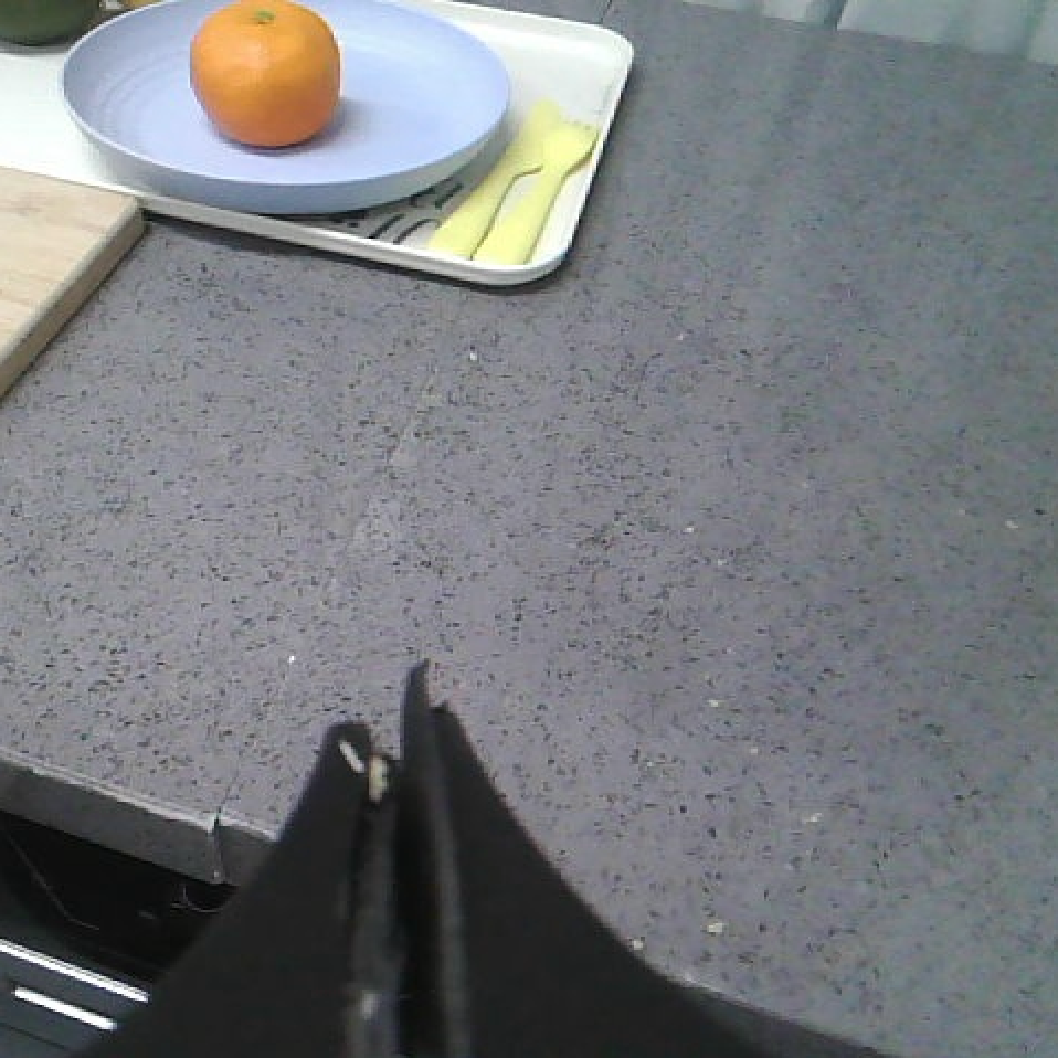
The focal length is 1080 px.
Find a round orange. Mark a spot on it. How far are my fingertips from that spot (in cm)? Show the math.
Where the fingertips would meet: pixel (403, 802), depth ≈ 11.7 cm
Round orange: pixel (266, 65), depth ≈ 50.7 cm
Ahead = object depth - fingertip depth = 50.7 - 11.7 = 39.0 cm
Right of the fingertips ≈ -5.4 cm
Down from the fingertips ≈ -23.5 cm
Straight-line distance = √(ahead² + right² + down²) = √(39.0² + (-5.4)² + (-23.5)²) = 45.9 cm
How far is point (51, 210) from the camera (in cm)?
49.9
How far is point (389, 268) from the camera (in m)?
0.500
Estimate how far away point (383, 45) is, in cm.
61.9
